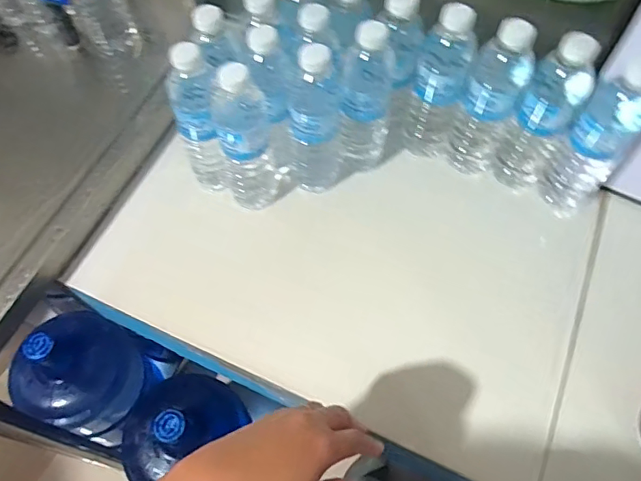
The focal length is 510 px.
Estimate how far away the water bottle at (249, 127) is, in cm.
60.3
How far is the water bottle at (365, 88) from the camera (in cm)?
62.4
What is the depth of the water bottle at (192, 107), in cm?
61.0
